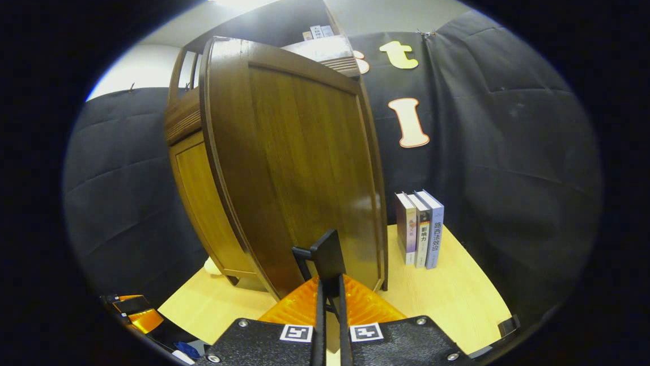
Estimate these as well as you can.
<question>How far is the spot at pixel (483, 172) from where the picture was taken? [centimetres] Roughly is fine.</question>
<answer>about 55 centimetres</answer>
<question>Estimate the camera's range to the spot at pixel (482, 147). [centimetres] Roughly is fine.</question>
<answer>about 54 centimetres</answer>
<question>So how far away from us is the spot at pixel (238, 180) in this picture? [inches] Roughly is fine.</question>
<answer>about 5 inches</answer>
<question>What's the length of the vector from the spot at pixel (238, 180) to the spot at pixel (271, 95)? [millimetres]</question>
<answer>about 89 millimetres</answer>
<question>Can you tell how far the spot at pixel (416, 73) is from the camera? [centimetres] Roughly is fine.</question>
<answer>about 77 centimetres</answer>
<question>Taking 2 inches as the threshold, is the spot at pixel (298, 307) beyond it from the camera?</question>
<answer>yes</answer>
